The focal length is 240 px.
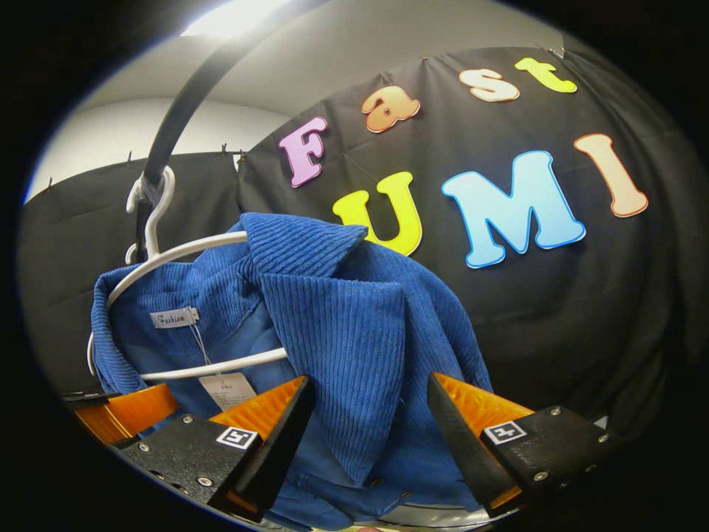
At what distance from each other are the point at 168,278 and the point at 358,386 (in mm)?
172

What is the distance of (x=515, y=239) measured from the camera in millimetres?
497

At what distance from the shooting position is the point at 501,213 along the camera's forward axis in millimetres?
515

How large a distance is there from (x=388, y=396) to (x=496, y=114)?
0.817m

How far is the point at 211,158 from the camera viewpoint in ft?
3.407

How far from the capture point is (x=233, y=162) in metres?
1.059

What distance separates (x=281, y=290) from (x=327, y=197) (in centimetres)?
81.9

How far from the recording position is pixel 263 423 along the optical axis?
0.077m

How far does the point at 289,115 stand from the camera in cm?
232.2

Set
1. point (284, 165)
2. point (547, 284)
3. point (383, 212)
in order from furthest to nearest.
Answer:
point (284, 165) > point (383, 212) > point (547, 284)

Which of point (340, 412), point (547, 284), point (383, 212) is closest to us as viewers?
point (340, 412)

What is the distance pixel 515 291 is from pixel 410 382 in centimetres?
52.9

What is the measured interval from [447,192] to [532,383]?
0.678 m

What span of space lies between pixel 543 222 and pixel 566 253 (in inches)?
4.40

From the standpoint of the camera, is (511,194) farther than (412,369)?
Yes

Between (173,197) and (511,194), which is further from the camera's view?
(173,197)

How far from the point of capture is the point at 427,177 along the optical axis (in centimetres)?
63.7

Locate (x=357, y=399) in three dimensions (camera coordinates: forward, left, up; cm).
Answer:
(11.6, -0.1, -8.7)

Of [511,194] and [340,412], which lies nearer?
[340,412]

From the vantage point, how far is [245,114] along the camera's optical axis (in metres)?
1.939

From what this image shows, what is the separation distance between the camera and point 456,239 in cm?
59.7

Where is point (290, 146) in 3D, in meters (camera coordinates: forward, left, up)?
(0.939, 0.303, 0.626)

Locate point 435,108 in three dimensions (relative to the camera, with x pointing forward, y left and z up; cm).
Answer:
(58.1, -25.5, 59.7)
